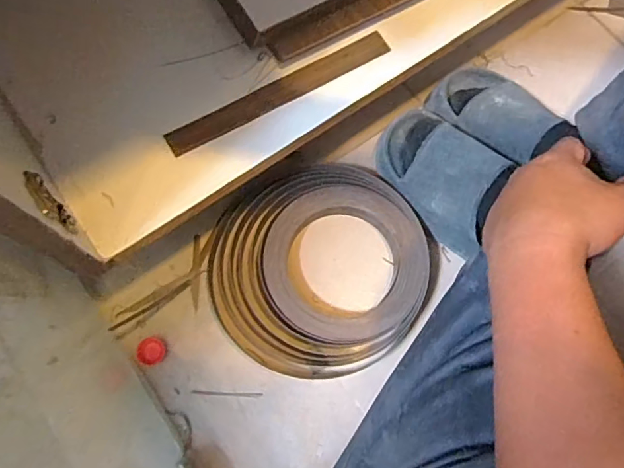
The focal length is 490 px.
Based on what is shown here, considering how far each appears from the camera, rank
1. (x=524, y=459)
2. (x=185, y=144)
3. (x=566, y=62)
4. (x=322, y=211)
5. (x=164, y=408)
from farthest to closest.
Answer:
(x=566, y=62), (x=322, y=211), (x=164, y=408), (x=185, y=144), (x=524, y=459)

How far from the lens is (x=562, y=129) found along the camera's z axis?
551 mm

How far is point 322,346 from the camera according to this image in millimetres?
555

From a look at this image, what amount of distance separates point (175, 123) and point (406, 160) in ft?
0.888

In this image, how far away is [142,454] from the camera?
0.546 m

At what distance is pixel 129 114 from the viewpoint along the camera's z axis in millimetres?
496

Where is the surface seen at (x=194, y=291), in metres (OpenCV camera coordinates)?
(-0.137, 0.067, 0.575)

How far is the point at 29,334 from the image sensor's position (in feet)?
1.943

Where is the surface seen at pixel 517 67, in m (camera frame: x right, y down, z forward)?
(0.287, -0.232, 0.687)

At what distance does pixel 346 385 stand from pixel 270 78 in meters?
0.337

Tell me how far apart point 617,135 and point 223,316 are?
0.464 meters

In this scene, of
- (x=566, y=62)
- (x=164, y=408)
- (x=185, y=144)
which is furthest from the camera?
(x=566, y=62)

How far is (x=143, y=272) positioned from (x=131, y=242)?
15.3cm

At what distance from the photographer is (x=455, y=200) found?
54.8 cm

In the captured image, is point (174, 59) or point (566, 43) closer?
point (174, 59)

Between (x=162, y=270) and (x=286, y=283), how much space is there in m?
0.150

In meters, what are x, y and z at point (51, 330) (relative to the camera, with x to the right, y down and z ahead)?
(-0.313, 0.116, 0.593)

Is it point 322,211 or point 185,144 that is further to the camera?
point 322,211

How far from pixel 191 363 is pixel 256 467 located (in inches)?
5.18

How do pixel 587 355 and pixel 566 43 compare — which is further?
pixel 566 43

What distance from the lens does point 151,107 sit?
0.500 m

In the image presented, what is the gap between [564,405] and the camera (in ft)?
0.796

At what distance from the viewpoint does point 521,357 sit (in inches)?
10.43
